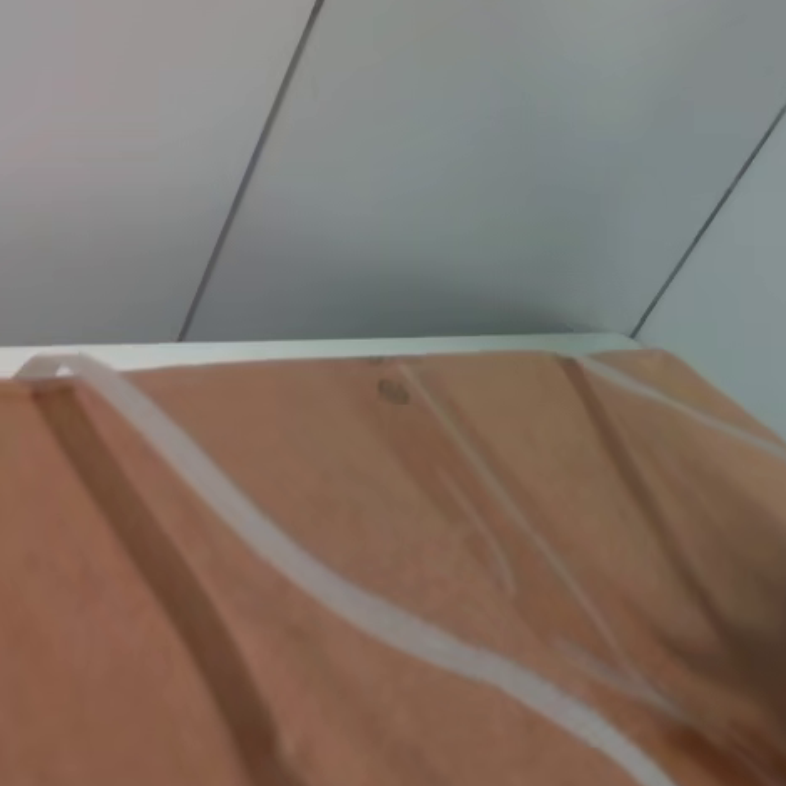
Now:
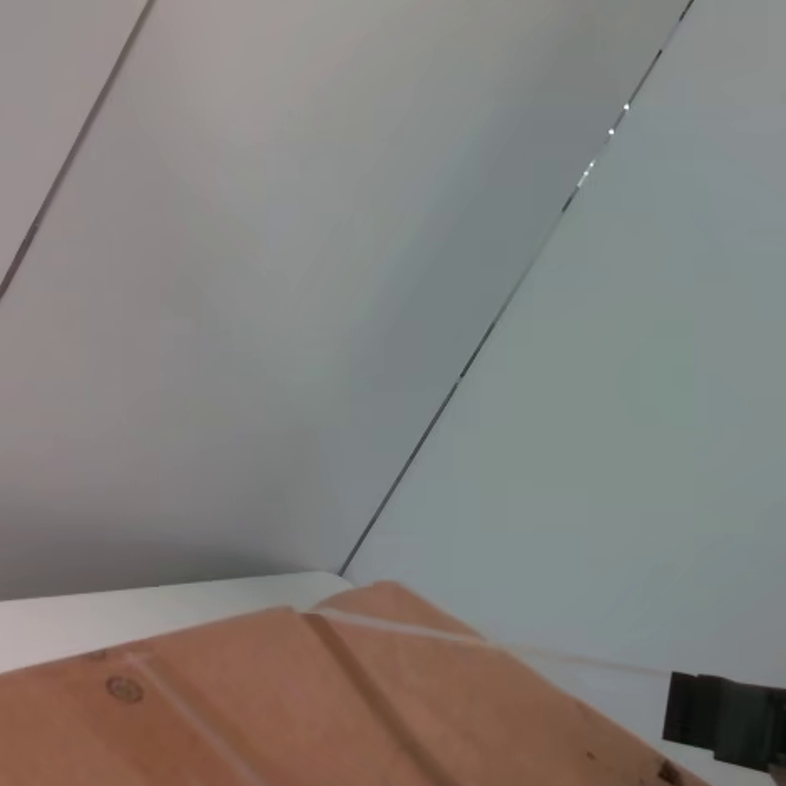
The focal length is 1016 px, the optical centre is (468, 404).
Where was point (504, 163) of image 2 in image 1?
out of view
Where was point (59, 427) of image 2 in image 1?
[370, 166]
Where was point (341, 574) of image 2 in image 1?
[633, 337]
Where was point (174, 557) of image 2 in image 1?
[476, 307]
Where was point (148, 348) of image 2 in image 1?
[454, 80]
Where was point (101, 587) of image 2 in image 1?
[409, 334]
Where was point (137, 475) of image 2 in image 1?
[442, 220]
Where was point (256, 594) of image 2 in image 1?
[556, 347]
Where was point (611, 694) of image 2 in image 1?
out of view
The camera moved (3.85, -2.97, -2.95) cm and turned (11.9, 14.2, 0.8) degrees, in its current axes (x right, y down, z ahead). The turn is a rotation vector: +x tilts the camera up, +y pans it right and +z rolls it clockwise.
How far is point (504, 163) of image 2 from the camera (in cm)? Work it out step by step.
Match in image 1: out of view, so can't triangulate
Depth by eye ~ 74.2 cm
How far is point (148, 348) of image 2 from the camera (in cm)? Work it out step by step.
Match in image 1: (454, 80)
Lens distortion: small
With the camera's turn undone = (454, 80) rotated by (-11.9, -14.2, -0.8) degrees = (198, 297)
Parallax in y = 297 - 348 = -51 px
Pixels from centre = 297 - 404 = -107 px
Depth = (focal length * move down - pixels from centre * move ahead) / parallax = (1016 * (-2.97) - (-107) * (-2.95)) / (-51) = (-3017.52 - 315.65) / (-51) = -3333.17 / (-51) = 65.4 cm
